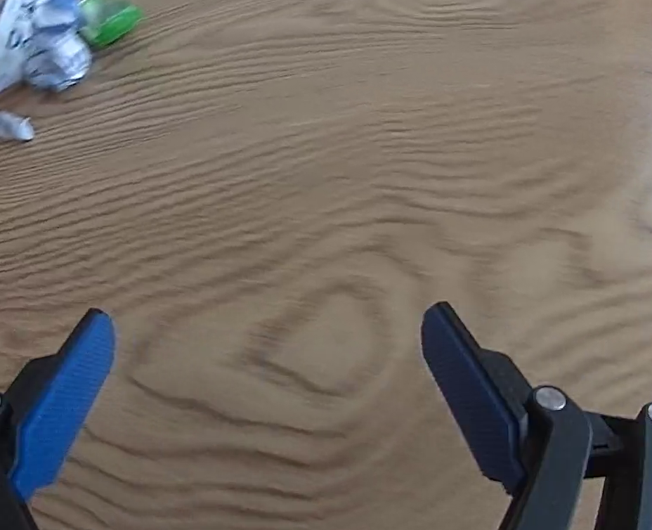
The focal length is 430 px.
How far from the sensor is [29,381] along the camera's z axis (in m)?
0.074

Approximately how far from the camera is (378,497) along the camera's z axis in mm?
127

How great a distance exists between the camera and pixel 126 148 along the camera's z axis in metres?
0.195

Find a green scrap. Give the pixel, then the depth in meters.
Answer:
[107,19], 0.198 meters

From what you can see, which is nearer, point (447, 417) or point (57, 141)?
point (447, 417)

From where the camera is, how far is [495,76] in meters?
0.192

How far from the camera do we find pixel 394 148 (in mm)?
179

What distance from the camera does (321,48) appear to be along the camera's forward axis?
21.0cm

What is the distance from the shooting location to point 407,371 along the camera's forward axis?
0.143m

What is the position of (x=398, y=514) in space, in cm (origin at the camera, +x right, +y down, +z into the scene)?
(2.6, 8.3, 12.4)

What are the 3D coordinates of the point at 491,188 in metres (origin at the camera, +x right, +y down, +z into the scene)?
(0.069, -0.029, 0.167)

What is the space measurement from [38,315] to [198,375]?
8.4 cm

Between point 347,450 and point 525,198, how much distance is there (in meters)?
0.118

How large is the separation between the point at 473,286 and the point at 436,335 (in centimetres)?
5.2

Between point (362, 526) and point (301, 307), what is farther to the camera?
point (301, 307)

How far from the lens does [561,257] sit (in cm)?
15.2

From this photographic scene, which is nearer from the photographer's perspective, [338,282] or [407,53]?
[338,282]
